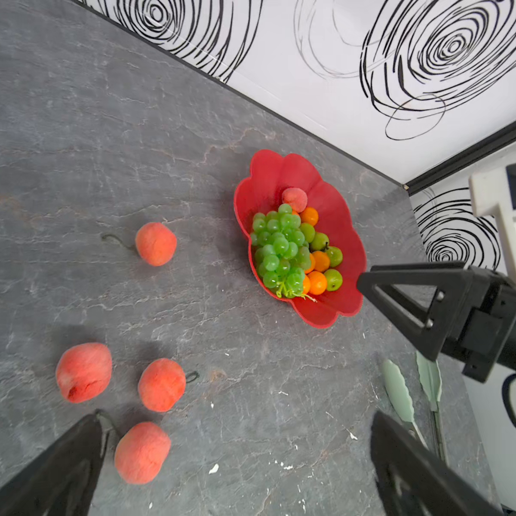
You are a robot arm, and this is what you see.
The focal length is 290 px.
**Question:** Where is the red flower-shaped fruit bowl at column 279, row 173 left-right relative to the gripper fingers, and how far in cm?
**Answer:** right 7.0

**Question:** How far above or below the gripper's pointing line is the red flower-shaped fruit bowl at column 279, row 173 in the wrist camera image in cm?
**Answer:** up 0.2

**Question:** 30 cm forward along the gripper axis — would that still leave it short of the red flower-shaped fruit bowl at column 279, row 173?
**Answer:** yes

